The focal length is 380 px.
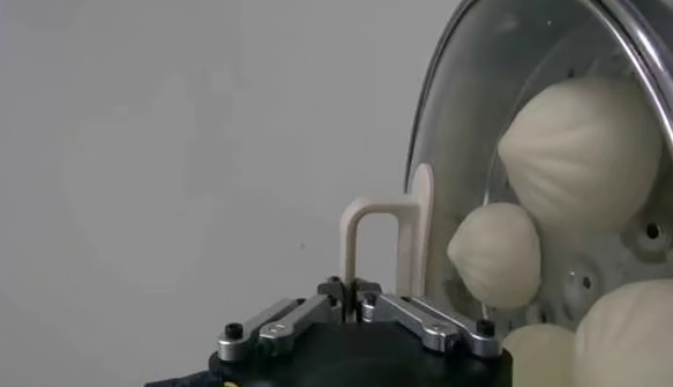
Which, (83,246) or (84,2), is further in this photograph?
(83,246)

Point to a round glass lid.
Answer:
(475, 120)

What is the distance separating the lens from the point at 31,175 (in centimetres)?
49.4

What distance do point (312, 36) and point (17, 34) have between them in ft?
1.217

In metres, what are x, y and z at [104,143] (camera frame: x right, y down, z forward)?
(-0.308, -0.066, 0.493)

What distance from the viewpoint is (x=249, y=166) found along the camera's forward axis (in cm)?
50.6

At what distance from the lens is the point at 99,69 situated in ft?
1.573

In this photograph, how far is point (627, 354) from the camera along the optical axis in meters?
0.134

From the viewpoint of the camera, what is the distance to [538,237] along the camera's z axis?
0.251 meters

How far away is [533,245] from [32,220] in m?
0.601

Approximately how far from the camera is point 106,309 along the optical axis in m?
0.531

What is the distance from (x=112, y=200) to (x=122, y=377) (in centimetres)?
26.6

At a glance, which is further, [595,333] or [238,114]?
[238,114]

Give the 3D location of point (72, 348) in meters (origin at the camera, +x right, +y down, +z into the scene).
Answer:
(-0.387, 0.226, 0.538)

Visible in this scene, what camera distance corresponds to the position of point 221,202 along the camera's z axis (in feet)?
1.681

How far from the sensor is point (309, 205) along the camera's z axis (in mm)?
518

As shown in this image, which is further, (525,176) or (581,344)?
(525,176)

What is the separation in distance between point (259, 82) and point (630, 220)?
0.417m
